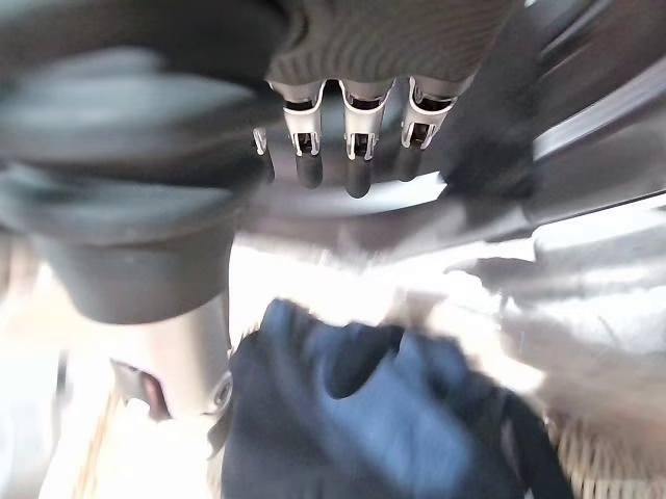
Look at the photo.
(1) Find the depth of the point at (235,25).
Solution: 45mm.
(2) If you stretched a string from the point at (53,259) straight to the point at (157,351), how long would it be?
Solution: 39mm.
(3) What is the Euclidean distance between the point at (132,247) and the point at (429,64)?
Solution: 75mm.
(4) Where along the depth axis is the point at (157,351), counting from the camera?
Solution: 95mm.
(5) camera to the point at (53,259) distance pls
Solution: 69mm.
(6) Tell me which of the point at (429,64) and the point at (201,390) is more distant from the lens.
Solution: The point at (201,390).
